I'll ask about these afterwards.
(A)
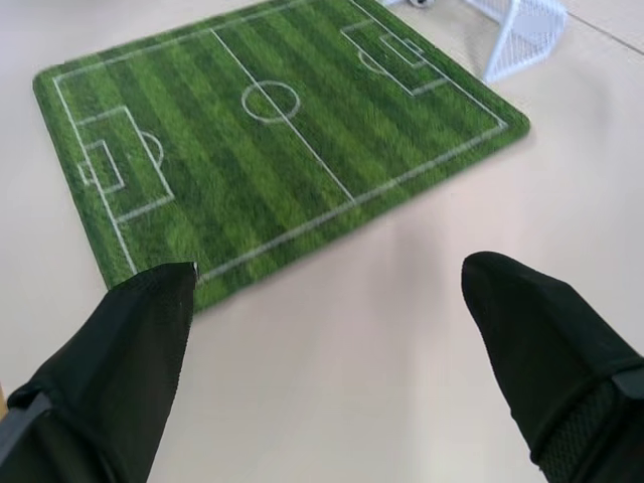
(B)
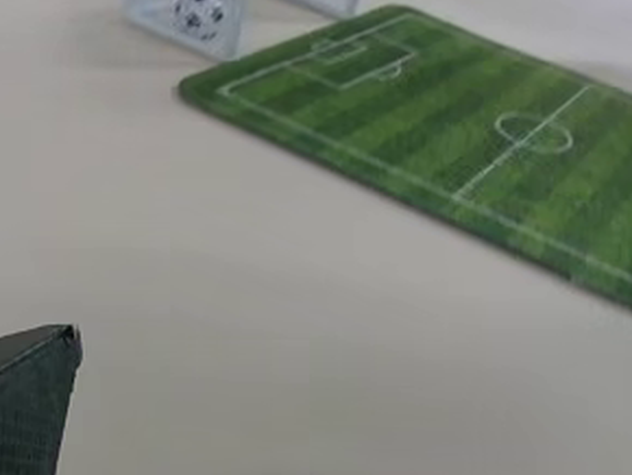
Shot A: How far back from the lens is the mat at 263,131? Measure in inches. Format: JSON {"estimate_in": 8.2}
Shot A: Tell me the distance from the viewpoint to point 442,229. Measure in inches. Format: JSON {"estimate_in": 6.9}
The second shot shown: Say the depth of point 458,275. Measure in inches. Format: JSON {"estimate_in": 10.3}
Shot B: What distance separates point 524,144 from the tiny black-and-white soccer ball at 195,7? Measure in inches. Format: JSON {"estimate_in": 5.9}
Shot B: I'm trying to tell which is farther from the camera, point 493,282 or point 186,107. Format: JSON {"estimate": "point 186,107"}
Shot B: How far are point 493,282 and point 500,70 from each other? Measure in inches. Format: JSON {"estimate_in": 7.4}
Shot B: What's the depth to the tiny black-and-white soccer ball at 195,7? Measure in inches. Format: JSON {"estimate_in": 14.7}
